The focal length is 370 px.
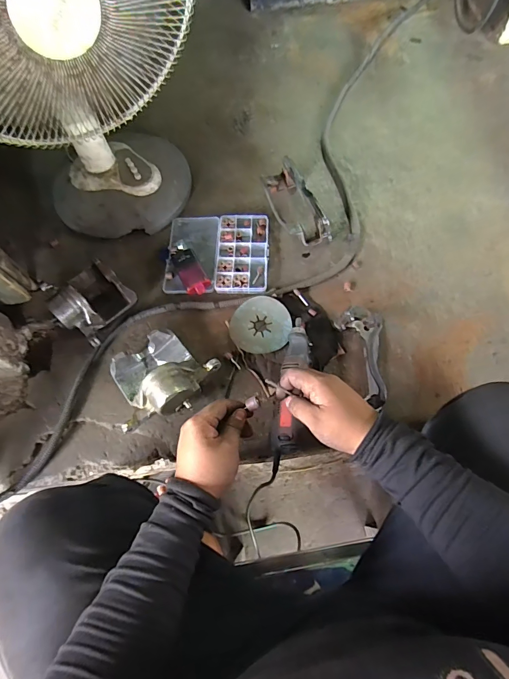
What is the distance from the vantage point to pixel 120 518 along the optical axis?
402 millimetres

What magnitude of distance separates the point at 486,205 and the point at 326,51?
1.992ft

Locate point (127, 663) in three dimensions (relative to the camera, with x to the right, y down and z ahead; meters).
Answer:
(-0.095, 0.244, 0.277)

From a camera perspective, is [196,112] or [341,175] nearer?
[341,175]

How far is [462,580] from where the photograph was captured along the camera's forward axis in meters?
0.311

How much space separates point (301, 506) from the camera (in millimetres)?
762

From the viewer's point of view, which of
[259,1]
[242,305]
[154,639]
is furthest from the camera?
[259,1]

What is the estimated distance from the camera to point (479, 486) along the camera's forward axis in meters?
0.319

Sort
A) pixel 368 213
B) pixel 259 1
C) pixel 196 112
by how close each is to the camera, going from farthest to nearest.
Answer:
pixel 259 1
pixel 196 112
pixel 368 213

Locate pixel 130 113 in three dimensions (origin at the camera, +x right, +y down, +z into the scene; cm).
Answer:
(-19.8, -36.2, 59.0)

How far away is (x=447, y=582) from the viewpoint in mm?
323

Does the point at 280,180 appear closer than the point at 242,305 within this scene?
No

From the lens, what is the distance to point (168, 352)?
0.630 metres

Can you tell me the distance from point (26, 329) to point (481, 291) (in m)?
0.844

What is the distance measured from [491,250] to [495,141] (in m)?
0.298

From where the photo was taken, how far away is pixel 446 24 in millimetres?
1002

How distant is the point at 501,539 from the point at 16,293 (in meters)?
0.729

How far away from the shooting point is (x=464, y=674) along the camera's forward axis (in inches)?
7.44

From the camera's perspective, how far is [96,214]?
2.411ft

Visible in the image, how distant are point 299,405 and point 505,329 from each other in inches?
18.84

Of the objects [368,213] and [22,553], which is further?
[368,213]

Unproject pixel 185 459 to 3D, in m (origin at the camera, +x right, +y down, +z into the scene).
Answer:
(-0.070, 0.121, 0.373)

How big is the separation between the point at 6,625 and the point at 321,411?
0.334 meters
